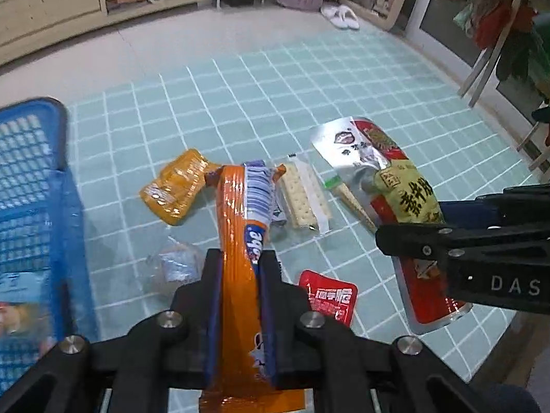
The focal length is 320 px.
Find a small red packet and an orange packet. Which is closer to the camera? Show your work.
Small red packet: at (330, 296), depth ≈ 27.5 cm
Orange packet: at (172, 193), depth ≈ 33.0 cm
Comparison: 27.5 < 33.0
Closer: small red packet
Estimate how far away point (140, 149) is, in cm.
37.2
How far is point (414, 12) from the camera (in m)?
1.497
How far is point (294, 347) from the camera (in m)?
0.069
